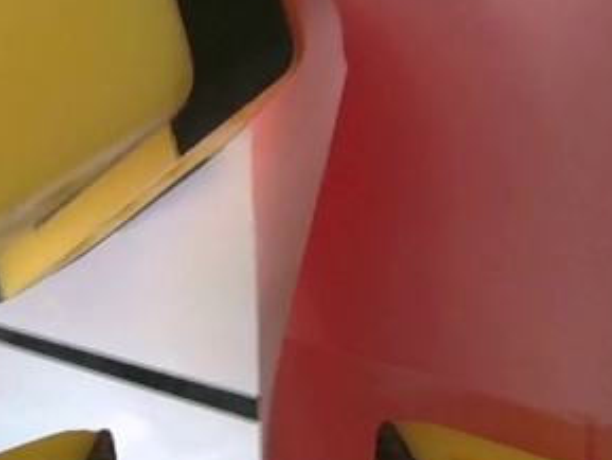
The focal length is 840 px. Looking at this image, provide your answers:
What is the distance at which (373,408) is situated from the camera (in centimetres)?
11.8

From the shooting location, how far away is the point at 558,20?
0.10 m

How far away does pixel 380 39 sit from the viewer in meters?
0.11

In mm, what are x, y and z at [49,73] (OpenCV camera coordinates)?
(-20, -12, 62)

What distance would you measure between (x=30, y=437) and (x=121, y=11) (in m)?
0.13

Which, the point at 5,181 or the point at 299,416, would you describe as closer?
the point at 5,181

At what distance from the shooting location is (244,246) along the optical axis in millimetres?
133

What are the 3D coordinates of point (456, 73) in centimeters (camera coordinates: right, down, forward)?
(1.9, -2.0, 10.7)

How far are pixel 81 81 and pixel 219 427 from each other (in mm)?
87

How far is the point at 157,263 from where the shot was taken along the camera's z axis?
147 millimetres

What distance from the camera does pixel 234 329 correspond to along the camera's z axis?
0.14m

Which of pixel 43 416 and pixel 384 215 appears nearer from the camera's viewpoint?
pixel 384 215

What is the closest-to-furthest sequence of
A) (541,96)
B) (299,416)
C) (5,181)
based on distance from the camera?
(5,181)
(541,96)
(299,416)

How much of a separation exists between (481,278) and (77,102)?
61 mm

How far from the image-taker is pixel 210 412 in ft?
0.46

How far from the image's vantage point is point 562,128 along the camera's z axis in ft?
0.32

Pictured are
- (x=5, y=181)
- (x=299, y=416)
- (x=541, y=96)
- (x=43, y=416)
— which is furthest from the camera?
(x=43, y=416)

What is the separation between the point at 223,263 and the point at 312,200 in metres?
0.02

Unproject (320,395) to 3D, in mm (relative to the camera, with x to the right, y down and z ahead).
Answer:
(2, 24, 124)

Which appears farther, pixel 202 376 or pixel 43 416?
pixel 43 416

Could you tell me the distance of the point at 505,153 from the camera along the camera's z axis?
0.10 metres

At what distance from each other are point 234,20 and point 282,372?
0.178ft
